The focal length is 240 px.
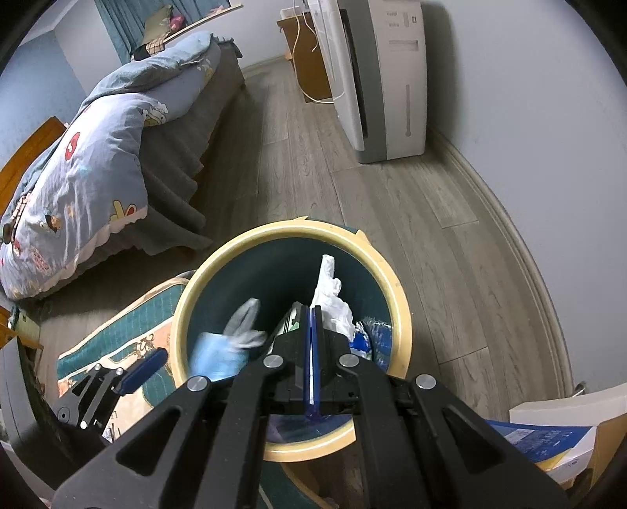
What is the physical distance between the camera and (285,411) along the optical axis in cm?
6.8

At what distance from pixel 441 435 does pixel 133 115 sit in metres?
0.557

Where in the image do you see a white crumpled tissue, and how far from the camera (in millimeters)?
[330,297], 135 millimeters

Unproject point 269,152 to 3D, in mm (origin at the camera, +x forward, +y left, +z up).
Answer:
(876, 162, 408)

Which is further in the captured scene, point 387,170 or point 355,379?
point 387,170

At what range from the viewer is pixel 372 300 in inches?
10.45

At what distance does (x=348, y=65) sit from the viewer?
448mm

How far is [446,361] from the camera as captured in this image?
0.378 m

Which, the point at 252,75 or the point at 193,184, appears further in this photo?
the point at 252,75

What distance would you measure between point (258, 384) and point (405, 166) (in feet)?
2.462

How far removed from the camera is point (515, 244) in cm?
39.4

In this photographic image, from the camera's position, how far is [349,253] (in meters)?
0.259

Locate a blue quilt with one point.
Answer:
(97, 157)

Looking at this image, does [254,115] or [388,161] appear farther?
[254,115]

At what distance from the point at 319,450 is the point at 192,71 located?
1060 millimetres

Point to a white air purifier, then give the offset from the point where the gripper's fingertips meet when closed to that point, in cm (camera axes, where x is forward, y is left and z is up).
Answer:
[383, 78], offset (34.2, -18.7, 49.2)

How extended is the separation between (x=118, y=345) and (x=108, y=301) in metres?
0.603

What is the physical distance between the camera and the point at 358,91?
51.5 centimetres

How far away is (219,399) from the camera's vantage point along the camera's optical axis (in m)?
0.065

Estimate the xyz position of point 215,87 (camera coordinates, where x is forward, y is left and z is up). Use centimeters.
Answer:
(91.7, 47.5, 84.8)
